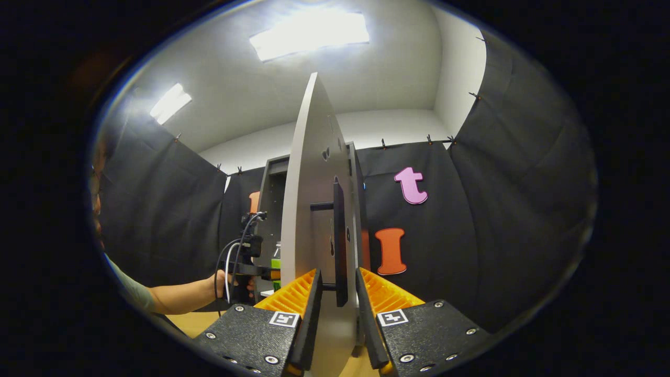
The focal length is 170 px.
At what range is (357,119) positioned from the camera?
2.22 m

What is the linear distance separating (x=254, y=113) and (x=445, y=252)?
9.359 ft

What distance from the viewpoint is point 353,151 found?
63.7 cm

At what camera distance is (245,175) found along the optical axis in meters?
1.39

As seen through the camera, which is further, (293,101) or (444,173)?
(293,101)

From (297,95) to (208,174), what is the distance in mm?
1584

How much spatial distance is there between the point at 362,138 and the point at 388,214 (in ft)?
4.64

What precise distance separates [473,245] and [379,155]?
0.97 metres

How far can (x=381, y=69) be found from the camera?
148.8cm

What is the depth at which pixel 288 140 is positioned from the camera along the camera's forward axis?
2.12 meters

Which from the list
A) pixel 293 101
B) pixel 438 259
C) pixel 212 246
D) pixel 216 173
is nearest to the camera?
pixel 438 259

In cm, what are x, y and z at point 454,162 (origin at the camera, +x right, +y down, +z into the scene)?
(87.1, -25.2, 99.9)

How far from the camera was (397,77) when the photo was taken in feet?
5.24

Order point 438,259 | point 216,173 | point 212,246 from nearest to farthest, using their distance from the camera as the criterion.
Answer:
point 438,259
point 212,246
point 216,173

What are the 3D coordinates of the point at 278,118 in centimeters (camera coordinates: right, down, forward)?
(-89.4, -129.9, 225.4)

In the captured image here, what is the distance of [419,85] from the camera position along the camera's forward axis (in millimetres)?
1665

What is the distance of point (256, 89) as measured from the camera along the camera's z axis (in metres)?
1.64

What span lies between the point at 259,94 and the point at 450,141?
90.86 inches

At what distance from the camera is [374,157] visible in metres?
1.21

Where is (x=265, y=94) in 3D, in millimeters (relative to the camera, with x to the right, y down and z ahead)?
(-965, -1504, 1753)

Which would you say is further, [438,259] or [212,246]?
[212,246]

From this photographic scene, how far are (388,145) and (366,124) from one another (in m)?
1.12

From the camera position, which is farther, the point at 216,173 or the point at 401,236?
the point at 216,173
